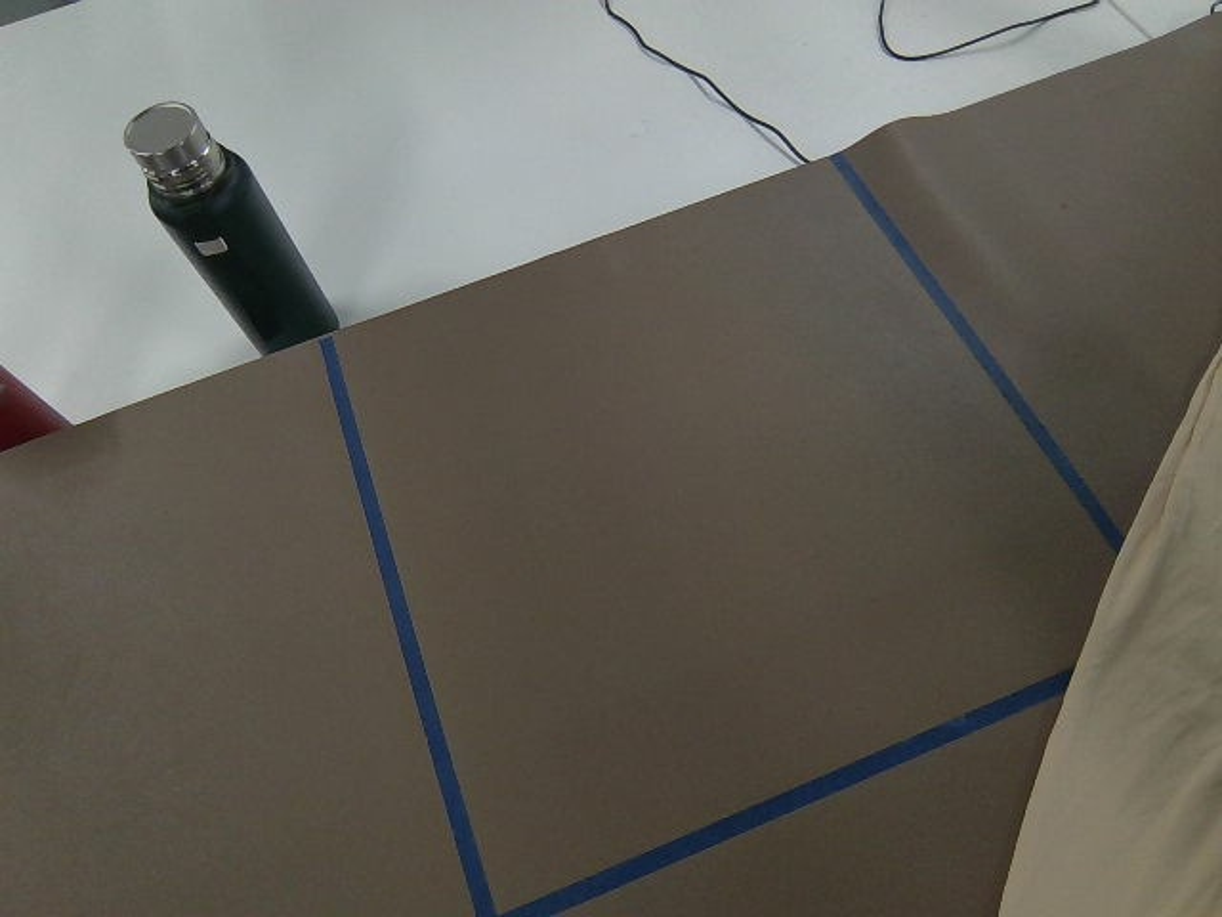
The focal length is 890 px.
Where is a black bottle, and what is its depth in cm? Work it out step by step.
Location: (205, 195)
Edges: (189, 257), (265, 200)
Span in the image = √((265 − 189)² + (257 − 200)²) = 95 px
True span ≈ 6.5 cm
Distance = focal length × true span ÷ span in the image = 890 × 6.5 ÷ 95 = 60.9 cm
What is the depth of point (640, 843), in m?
0.458
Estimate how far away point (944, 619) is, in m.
0.498
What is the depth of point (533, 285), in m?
0.634
